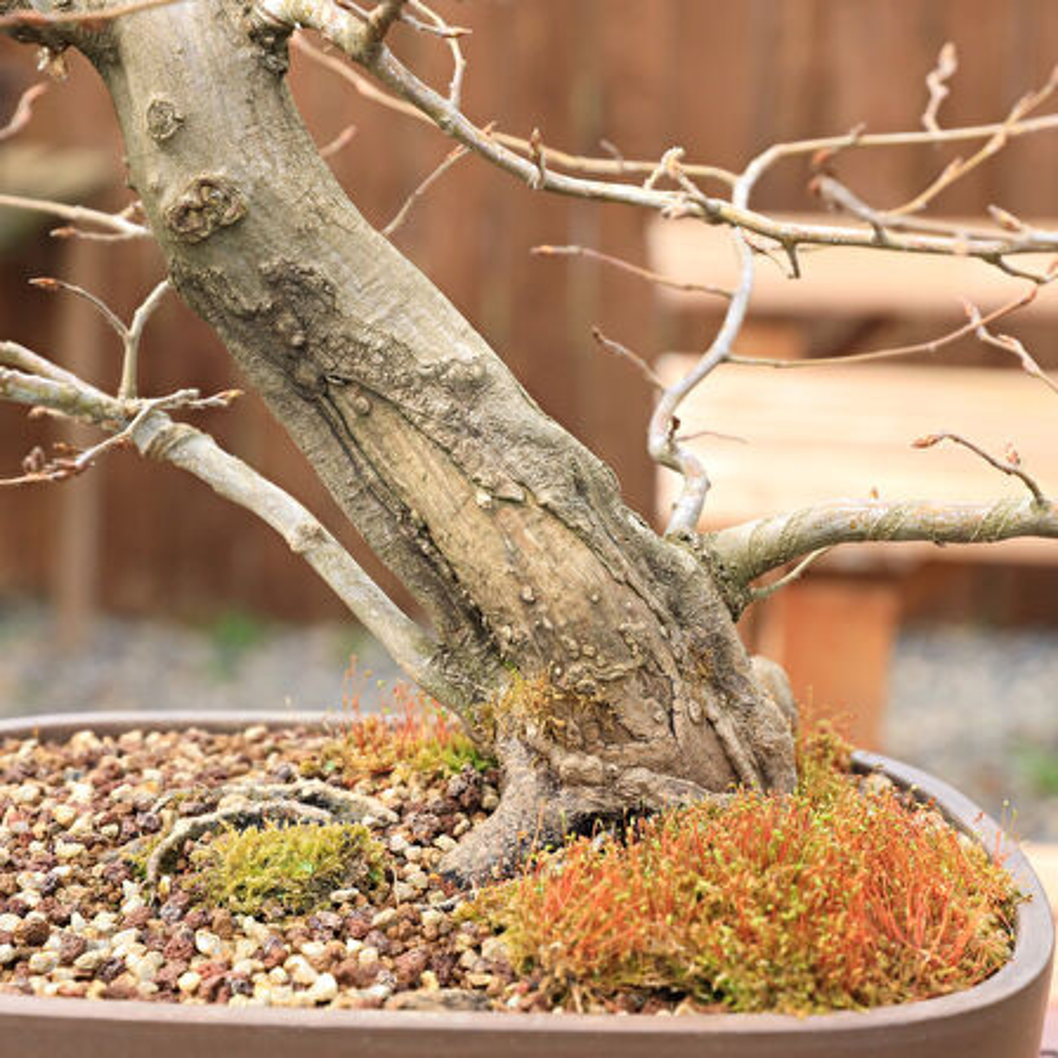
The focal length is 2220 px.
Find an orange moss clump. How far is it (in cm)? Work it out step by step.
Pixel: (768, 903)
Opposite edges: (471, 912), (1014, 889)
Span in the image = √((1014 − 471)² + (912 − 889)²) = 543 px
Actual span ≈ 14.1 cm
Depth = focal length × actual span ÷ span in the image = 2220 × 14.1 ÷ 543 = 57.6 cm
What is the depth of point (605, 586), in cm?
61.9
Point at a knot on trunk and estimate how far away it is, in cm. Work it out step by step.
Pixel: (204, 209)
Opposite edges: (168, 227), (237, 190)
Span in the image = √((237 − 168)² + (227 − 190)²) = 78 px
Actual span ≈ 2.1 cm
Depth = focal length × actual span ÷ span in the image = 2220 × 2.1 ÷ 78 = 59.8 cm
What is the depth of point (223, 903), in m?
0.61
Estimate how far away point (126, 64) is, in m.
0.60
